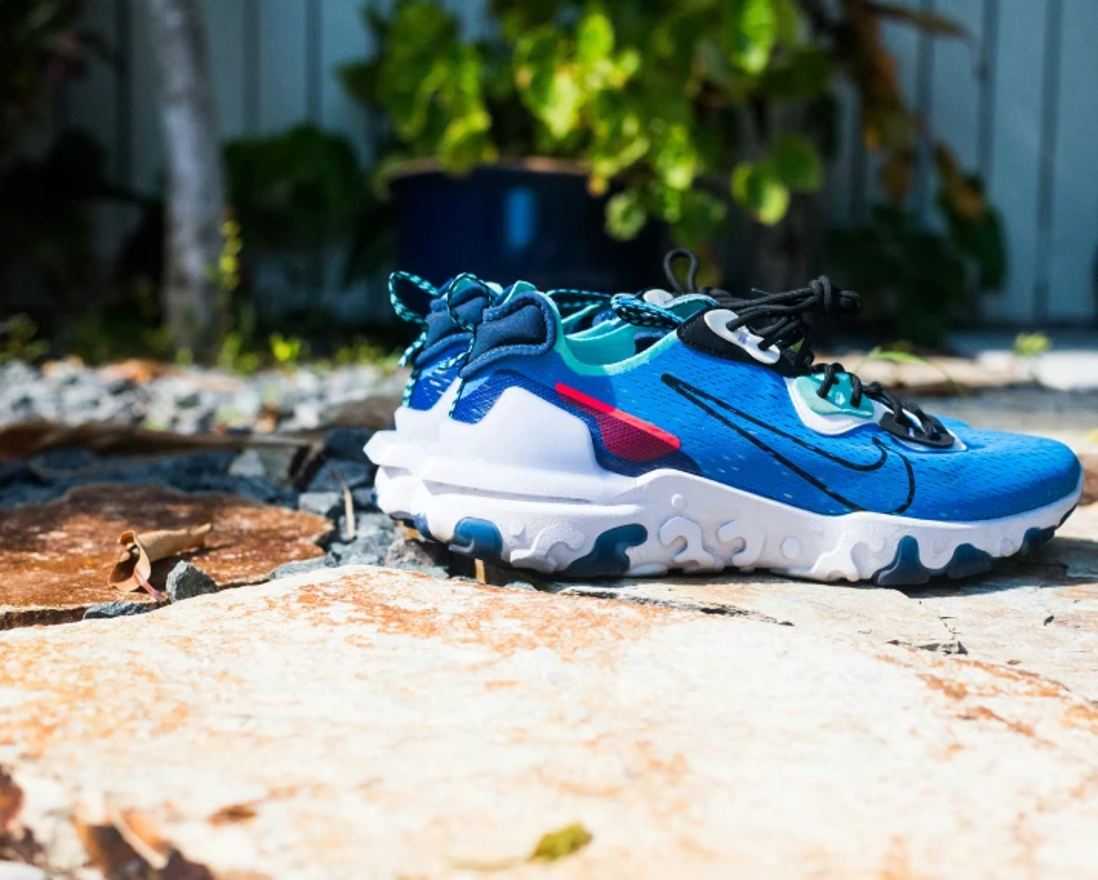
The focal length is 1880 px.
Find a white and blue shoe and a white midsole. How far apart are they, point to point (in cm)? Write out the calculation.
White and blue shoe: at (706, 451), depth ≈ 80.2 cm
White midsole: at (669, 505), depth ≈ 80.1 cm
Gap in the image plane ≈ 2.8 cm
Depth gap = 80.2 - 80.1 = 0.1 cm
Distance = √(gap in the image plane² + depth gap²) = √(2.8² + 0.1²) = 2.8 cm
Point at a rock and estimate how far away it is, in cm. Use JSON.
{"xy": [117, 610], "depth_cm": 75.9}
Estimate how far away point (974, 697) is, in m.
0.65
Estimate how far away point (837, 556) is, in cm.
80.4
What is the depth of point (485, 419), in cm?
79.5
